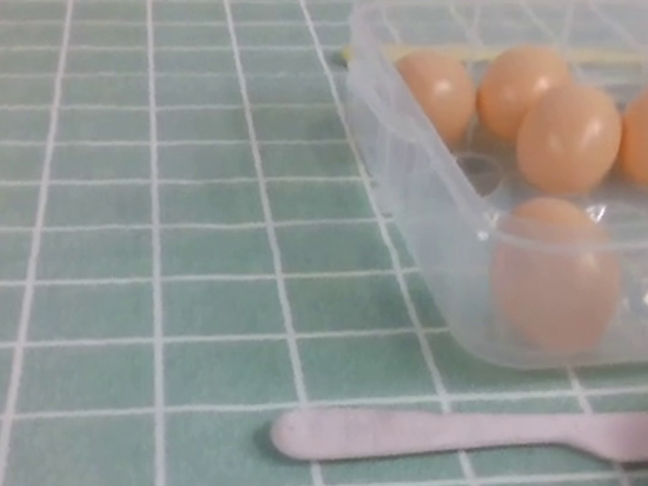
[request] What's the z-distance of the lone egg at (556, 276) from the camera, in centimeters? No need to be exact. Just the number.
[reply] 31
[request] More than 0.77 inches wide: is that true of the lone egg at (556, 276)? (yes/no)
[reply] Yes.
